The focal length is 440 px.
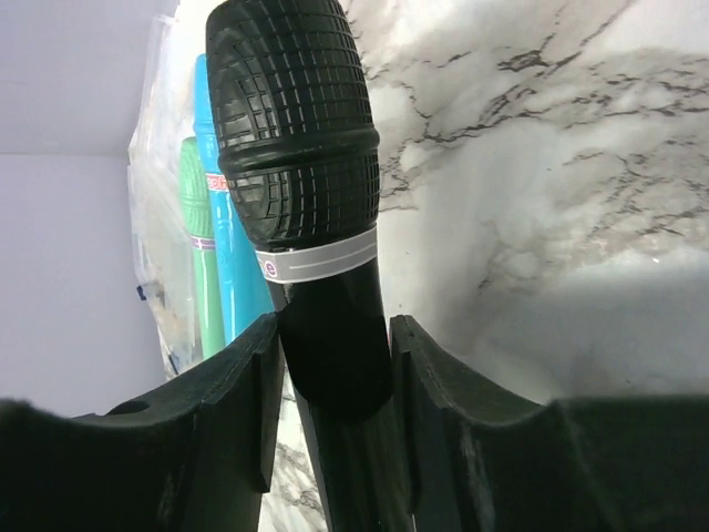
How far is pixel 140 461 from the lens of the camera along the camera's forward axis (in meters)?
0.052

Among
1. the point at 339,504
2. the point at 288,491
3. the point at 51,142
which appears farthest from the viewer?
the point at 51,142

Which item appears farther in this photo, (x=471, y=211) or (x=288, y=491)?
(x=288, y=491)

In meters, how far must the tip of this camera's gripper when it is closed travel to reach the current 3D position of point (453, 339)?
0.044

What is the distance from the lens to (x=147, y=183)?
0.580 metres

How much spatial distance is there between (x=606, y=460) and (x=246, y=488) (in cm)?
8.8

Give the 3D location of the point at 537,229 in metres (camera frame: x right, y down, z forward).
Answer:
(0.053, -0.011, 0.127)

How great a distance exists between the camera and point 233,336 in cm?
27.3

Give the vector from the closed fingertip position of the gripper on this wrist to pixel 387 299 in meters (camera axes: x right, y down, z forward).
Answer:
(0.019, -0.006, 0.042)

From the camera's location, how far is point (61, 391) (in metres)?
0.642

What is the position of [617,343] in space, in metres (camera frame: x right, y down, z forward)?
(0.068, 0.019, 0.113)

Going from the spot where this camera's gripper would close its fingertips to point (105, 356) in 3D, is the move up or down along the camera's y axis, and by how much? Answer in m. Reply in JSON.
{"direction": "down", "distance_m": 0.118}

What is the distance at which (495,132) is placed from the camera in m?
0.134

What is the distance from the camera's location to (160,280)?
521mm

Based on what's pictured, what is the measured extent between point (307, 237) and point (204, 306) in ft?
0.738

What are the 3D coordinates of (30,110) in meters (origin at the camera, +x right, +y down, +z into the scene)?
(-0.404, -0.195, 0.531)

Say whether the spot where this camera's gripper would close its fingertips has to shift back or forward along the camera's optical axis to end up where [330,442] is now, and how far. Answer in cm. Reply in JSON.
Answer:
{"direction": "back", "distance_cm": 2.0}

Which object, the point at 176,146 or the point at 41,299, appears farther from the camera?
the point at 41,299

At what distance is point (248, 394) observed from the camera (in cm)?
10.2

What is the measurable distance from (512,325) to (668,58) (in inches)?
3.16

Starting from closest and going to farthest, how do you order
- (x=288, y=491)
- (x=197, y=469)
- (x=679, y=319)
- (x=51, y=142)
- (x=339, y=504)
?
(x=197, y=469) → (x=679, y=319) → (x=339, y=504) → (x=288, y=491) → (x=51, y=142)

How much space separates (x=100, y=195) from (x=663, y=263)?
783 mm

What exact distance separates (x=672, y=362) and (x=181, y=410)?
0.109 meters

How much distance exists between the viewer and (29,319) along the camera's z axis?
63.1cm

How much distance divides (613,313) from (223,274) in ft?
0.692

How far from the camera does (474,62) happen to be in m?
0.137

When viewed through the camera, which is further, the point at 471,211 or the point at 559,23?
the point at 471,211
